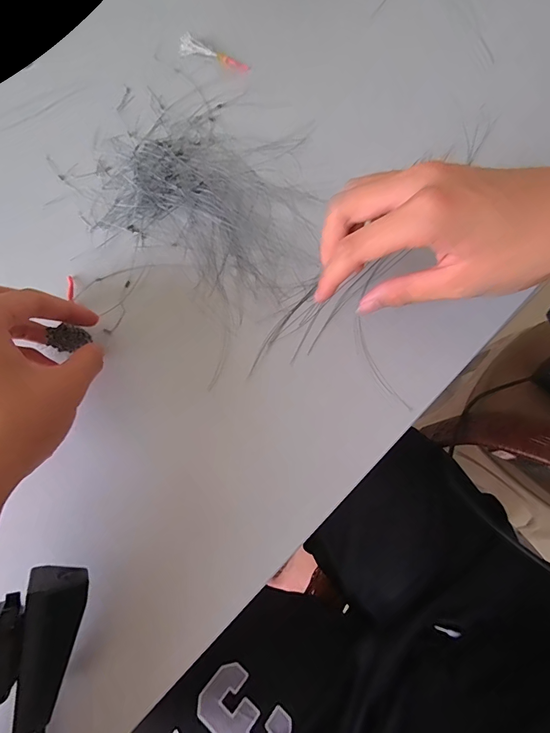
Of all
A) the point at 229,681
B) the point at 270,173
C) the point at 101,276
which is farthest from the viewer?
the point at 229,681

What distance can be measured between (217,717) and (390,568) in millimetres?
224

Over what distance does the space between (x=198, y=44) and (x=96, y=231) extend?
24.2cm

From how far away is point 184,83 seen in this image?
388 millimetres

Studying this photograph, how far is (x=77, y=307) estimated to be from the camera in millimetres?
278

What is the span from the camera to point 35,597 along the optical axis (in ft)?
0.64

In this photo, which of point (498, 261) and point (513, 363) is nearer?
point (498, 261)

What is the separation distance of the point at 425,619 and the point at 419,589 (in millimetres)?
27

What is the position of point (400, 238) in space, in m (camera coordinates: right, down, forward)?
(0.070, -0.071, 0.216)

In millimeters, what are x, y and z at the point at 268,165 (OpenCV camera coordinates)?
(-6, -183, 352)

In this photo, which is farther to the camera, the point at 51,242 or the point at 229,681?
the point at 229,681

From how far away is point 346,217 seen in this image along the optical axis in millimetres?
246

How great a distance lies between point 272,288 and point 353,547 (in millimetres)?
323

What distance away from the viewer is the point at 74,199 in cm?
34.2

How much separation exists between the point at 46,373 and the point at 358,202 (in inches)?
8.19

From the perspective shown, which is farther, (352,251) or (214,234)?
(214,234)

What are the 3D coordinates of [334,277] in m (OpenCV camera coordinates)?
(0.038, -0.056, 0.246)

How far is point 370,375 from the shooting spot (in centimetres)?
28.5

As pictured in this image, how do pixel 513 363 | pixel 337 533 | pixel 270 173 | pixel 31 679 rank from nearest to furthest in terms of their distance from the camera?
1. pixel 31 679
2. pixel 270 173
3. pixel 337 533
4. pixel 513 363

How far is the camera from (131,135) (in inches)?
14.41

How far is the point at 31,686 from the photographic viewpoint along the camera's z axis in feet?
0.63

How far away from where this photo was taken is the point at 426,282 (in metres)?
0.24
